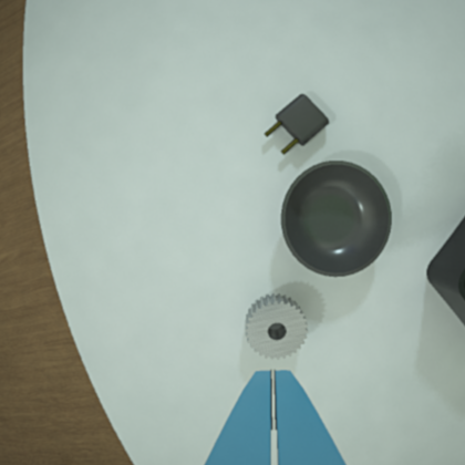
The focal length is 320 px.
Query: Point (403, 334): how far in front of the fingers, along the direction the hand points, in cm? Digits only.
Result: 11.6
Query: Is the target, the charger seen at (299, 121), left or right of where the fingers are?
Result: right
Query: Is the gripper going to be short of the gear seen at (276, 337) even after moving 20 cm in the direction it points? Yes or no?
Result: No
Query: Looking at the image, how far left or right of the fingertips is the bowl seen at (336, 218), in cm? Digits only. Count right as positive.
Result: 5.1
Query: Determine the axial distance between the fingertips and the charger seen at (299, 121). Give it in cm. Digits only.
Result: 11.0
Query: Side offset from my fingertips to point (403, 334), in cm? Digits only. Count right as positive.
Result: 12.4
